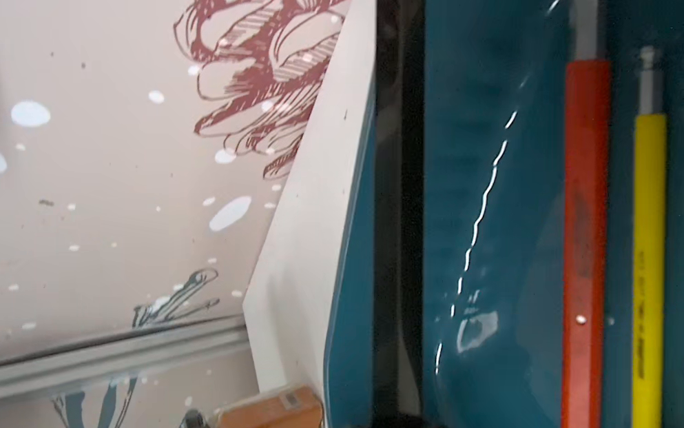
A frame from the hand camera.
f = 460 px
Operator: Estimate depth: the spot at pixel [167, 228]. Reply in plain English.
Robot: Close to 50.4cm.
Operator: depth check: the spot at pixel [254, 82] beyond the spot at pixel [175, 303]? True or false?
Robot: False
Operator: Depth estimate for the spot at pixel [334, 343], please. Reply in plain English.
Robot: It's about 21.4cm away.
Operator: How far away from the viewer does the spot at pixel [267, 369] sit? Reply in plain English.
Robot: Its depth is about 58.0cm.
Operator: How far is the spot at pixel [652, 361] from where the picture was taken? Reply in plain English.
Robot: It's about 13.8cm away.
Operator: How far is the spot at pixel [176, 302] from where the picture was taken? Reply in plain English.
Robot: Maybe 63.6cm.
